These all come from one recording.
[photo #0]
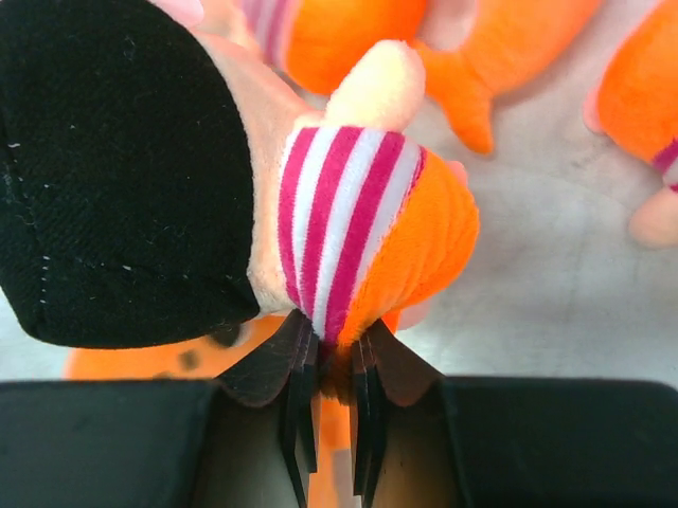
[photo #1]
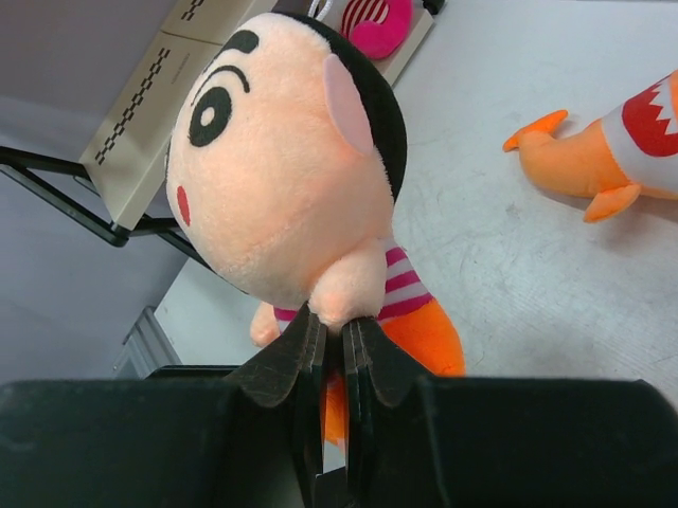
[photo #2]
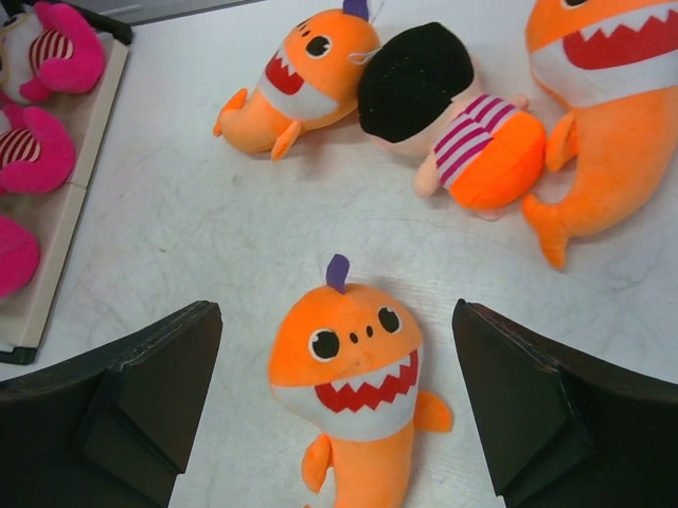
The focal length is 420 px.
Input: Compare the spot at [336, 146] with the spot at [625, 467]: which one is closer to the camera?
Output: The spot at [625, 467].
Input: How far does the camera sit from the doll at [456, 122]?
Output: Around 33.1 cm.
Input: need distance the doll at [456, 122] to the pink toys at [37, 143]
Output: Around 53.3 cm.
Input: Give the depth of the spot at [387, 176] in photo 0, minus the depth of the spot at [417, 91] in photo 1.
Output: -46.8 cm.
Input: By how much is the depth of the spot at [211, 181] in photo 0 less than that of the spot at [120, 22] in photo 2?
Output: 51.7 cm.
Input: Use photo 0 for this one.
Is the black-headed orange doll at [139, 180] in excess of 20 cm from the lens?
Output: No.
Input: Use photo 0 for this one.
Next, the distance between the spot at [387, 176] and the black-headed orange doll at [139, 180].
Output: Around 6.5 cm.
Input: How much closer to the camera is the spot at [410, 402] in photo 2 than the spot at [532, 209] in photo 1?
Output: 11.2 cm.
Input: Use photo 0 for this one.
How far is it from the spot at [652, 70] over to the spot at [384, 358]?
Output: Around 14.5 cm.
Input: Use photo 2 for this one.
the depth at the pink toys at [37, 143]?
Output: Around 54.2 cm.
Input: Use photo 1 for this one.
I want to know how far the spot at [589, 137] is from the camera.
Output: Around 35.3 cm.
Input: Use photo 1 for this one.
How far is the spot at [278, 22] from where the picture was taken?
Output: Around 12.8 cm.
